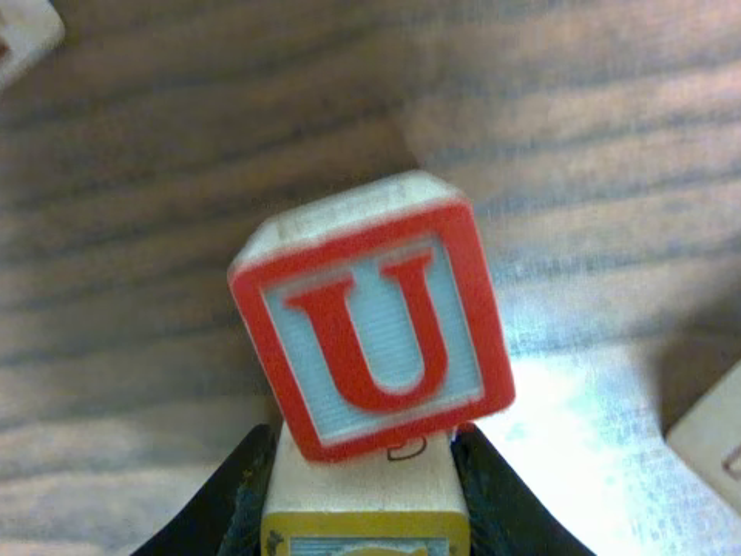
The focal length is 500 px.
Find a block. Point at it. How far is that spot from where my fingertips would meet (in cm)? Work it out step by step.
Where the fingertips would meet: pixel (348, 457), depth ≈ 9.5 cm
Block: pixel (362, 283), depth ≈ 6.0 cm
Forward = object depth − fingertip depth = 6.0 − 9.5 = -3.5 cm
Right of the fingertips ≈ 0.2 cm
Down from the fingertips ≈ -3.3 cm
Straight-line distance = √(forward² + right² + down²) = √((-3.5)² + 0.2² + (-3.3)²) = 4.8 cm
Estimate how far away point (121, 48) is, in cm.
8.0
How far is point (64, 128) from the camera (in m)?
0.083
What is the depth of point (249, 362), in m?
0.096
